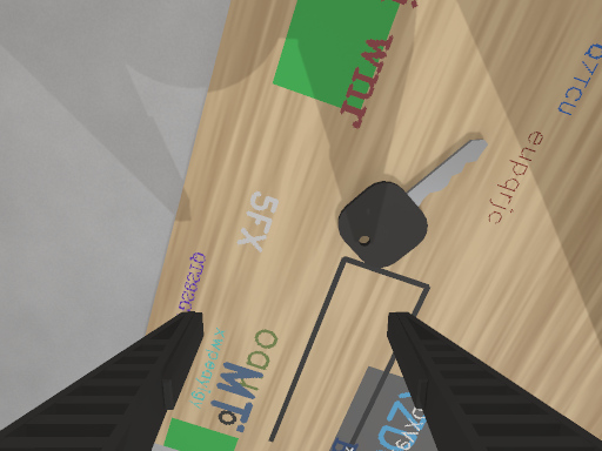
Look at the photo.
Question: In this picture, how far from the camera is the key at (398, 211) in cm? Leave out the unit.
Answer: 14.2

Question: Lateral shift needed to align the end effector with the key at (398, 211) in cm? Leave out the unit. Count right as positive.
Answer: +3.6

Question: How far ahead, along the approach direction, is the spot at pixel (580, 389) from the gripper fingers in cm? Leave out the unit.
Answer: 2.6

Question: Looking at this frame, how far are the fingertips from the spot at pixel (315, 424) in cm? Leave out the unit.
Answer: 7.5

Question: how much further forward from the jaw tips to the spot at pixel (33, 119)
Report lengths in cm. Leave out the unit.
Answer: 3.9

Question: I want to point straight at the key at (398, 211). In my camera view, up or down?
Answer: up

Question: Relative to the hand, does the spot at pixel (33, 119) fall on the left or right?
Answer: left

